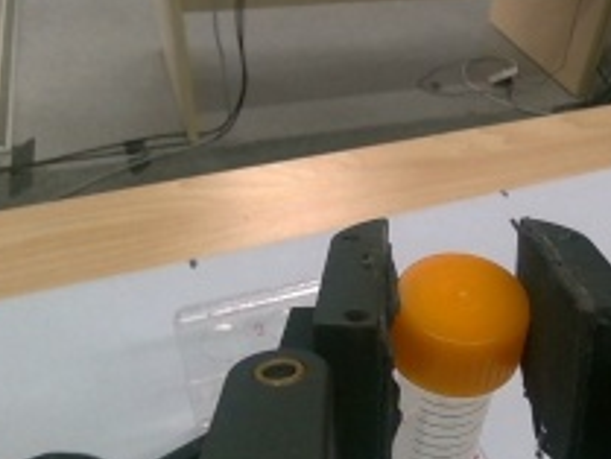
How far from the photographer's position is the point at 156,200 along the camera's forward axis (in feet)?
1.39

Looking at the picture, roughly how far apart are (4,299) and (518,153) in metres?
0.35

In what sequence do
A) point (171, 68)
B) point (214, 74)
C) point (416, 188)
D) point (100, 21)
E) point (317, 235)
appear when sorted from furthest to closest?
point (100, 21) → point (214, 74) → point (171, 68) → point (416, 188) → point (317, 235)

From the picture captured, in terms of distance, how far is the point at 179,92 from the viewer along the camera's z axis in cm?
161.1

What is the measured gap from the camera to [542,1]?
1.93m

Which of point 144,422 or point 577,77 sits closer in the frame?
point 144,422

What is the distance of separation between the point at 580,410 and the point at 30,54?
2176mm

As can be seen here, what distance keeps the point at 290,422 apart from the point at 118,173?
156.6 centimetres

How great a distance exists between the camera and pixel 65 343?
0.31m

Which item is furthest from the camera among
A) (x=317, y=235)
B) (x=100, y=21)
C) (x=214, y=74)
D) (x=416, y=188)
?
(x=100, y=21)

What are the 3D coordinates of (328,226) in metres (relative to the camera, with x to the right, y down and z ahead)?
(0.016, -0.002, 0.406)

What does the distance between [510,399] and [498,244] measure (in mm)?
109

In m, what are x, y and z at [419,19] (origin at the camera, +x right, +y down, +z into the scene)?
(0.416, -0.756, 2.293)

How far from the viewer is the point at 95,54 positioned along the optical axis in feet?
6.61

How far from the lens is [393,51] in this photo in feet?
6.84

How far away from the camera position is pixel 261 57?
2032 mm

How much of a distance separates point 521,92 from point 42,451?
1876 millimetres

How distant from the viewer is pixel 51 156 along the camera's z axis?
5.280 ft

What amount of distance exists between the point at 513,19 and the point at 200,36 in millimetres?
1038

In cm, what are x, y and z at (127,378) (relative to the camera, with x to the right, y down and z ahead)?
(-8.0, 6.8, 29.7)

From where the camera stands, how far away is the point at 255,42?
2101mm

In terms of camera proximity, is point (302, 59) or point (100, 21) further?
point (100, 21)

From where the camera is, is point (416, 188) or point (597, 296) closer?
point (597, 296)
